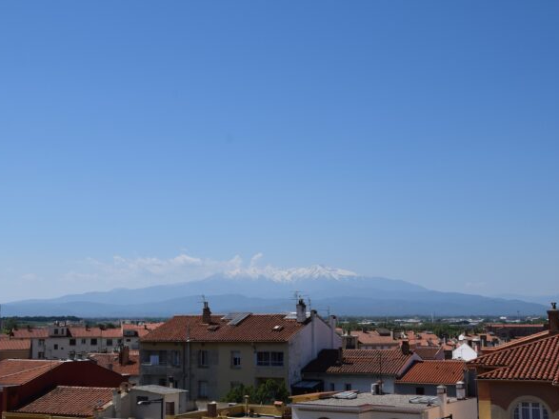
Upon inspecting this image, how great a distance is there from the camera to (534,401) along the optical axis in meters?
24.7

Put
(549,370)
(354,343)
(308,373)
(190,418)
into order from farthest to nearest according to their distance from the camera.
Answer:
1. (354,343)
2. (308,373)
3. (190,418)
4. (549,370)

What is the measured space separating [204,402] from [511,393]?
1191 inches

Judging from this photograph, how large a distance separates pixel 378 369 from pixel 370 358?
86.7 inches

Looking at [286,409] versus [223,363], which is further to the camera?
[223,363]

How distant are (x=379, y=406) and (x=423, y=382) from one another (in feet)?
61.7

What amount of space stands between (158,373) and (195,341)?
4.11m

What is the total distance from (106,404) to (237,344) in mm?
18009

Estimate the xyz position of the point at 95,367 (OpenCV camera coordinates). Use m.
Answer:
(-11.77, 10.12, 46.01)

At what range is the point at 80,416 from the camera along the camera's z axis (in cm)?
3591

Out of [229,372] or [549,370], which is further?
[229,372]

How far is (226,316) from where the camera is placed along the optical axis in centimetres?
6222

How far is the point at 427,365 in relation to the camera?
51.1 metres

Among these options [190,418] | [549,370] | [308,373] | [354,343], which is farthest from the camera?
[354,343]

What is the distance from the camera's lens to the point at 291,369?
52447 mm

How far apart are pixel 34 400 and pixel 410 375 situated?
25.1m

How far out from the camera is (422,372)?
50180mm

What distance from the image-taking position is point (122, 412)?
1459 inches

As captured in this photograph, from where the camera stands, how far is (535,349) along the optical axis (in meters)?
26.8

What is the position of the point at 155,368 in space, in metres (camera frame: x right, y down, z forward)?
(-9.77, 12.53, 56.65)

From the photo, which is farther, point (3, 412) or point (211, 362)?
point (211, 362)

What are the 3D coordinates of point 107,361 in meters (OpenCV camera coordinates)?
(-17.12, 15.12, 71.34)

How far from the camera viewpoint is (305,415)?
31.4 meters
